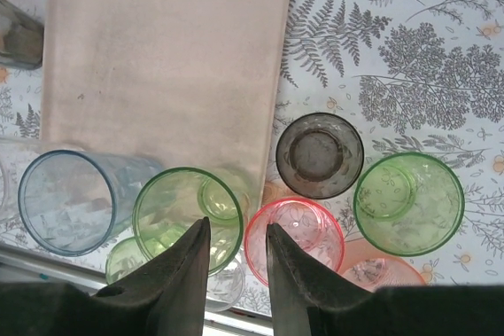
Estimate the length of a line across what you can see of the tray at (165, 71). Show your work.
True size: about 27.3 cm
Opposite edges: (44, 56), (277, 88)
Size in the image = sqrt((277 - 44)^2 + (88 - 56)^2) = 235 px
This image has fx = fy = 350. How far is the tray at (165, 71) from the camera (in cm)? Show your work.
Distance from the camera = focal length * true size / size in the image = 350 * 27.3 / 235 = 40.7 cm
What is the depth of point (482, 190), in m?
0.34
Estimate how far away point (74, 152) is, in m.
0.26
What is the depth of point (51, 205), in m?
0.28
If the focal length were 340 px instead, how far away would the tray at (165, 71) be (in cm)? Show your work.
Distance from the camera = focal length * true size / size in the image = 340 * 27.3 / 235 = 39.5 cm
